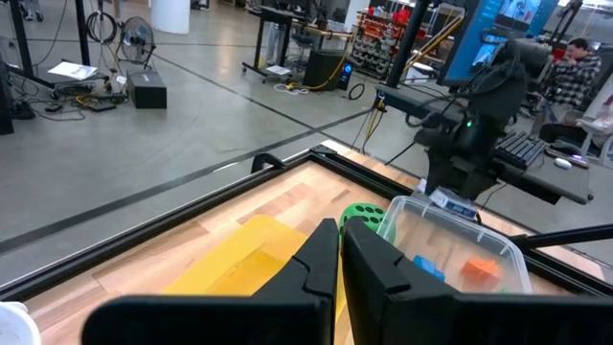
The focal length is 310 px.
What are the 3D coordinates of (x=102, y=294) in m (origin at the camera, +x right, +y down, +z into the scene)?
(-0.268, 0.154, 0.396)

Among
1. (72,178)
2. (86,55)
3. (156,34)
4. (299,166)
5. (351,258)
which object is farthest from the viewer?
(156,34)

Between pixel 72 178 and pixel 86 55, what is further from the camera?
pixel 86 55

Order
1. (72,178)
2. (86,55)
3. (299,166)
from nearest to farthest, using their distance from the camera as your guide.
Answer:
(299,166)
(72,178)
(86,55)

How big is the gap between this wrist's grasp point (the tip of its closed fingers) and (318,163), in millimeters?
752

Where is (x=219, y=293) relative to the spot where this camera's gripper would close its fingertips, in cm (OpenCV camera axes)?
(-13.7, 14.9, 32.9)

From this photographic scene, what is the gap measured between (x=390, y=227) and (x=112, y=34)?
13.283 ft

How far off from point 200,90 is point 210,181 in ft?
6.630

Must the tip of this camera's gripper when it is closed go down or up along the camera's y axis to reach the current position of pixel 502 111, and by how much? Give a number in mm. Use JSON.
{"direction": "up", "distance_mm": 108}

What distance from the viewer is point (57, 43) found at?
3.699 meters

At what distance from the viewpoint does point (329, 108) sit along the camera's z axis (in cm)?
440.2

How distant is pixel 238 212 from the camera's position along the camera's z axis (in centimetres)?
60.0

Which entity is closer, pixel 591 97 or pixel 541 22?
pixel 541 22

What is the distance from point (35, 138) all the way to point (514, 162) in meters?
2.944

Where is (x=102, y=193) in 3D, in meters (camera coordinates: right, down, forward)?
(-1.276, 0.110, 1.901)

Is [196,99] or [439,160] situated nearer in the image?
[439,160]

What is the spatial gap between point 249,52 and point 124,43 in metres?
2.371

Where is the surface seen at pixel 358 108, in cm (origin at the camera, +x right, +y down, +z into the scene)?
(75.2, -101.5, 473.8)

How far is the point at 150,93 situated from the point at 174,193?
4.897 feet

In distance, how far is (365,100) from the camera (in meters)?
5.218

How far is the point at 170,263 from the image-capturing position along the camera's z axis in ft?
1.519

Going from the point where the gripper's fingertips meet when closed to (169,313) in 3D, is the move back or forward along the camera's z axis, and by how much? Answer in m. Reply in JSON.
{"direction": "back", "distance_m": 0.075}

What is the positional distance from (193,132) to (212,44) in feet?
11.179

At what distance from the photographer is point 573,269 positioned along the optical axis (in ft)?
2.161

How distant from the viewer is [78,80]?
3042 mm

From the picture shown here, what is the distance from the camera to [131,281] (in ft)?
1.383

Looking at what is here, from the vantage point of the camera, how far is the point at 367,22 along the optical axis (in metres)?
5.683
